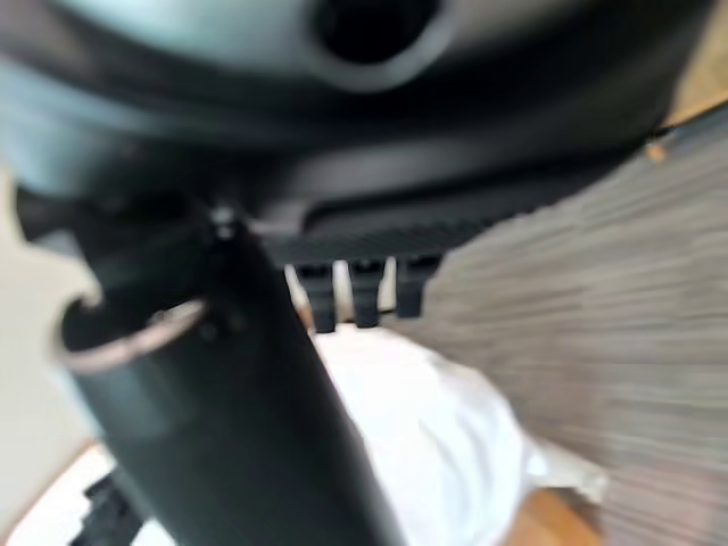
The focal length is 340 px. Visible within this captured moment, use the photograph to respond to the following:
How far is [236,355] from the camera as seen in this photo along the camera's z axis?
67mm

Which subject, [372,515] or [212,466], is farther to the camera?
[372,515]

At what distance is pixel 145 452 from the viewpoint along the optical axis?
68 millimetres

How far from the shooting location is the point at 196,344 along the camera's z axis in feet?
0.207

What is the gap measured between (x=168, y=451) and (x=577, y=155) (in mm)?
95

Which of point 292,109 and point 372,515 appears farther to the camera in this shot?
point 372,515

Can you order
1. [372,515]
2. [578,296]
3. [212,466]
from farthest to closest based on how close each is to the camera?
[578,296] → [372,515] → [212,466]

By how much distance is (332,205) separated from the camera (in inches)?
2.50

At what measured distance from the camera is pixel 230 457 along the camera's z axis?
0.231 feet

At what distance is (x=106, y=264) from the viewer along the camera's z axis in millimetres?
61

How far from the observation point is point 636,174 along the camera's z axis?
1.067 metres

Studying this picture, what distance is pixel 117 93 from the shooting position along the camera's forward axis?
0.159 feet

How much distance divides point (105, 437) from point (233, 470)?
26 mm

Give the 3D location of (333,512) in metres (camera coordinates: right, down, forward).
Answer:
(-0.007, 0.054, 0.081)

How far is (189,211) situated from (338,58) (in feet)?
0.119

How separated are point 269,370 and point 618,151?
0.079 metres

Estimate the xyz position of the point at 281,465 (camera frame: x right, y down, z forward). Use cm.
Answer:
(-1.8, 4.0, 7.6)

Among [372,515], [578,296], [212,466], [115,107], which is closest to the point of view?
[115,107]

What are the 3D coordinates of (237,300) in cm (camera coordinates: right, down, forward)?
(-2.5, 0.3, 6.7)

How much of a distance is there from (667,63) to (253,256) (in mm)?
78

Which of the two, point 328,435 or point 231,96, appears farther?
point 328,435

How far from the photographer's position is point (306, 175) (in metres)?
0.060
